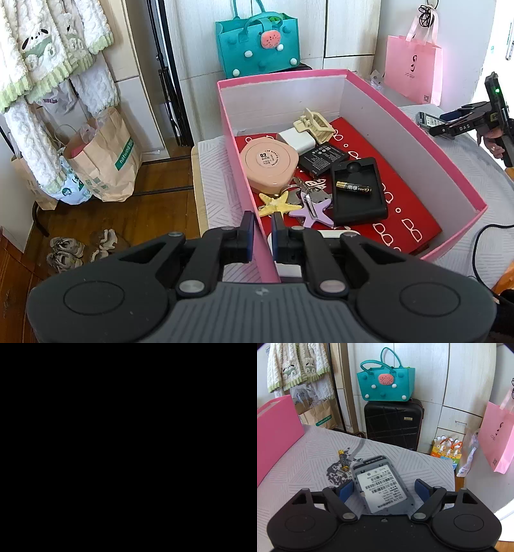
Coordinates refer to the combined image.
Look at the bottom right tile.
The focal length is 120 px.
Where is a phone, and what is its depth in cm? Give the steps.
Position in the image: (381, 484)
Opposite edges: (361, 499), (401, 477)
Apparent size = √((401 - 361)² + (499 - 477)²) = 46 px
Actual size ≈ 5.8 cm
Distance = focal length · actual size / apparent size = 120 · 5.8 / 46 = 15.1 cm
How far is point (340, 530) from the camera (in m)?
0.05
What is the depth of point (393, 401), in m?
0.66
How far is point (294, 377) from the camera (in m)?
0.58
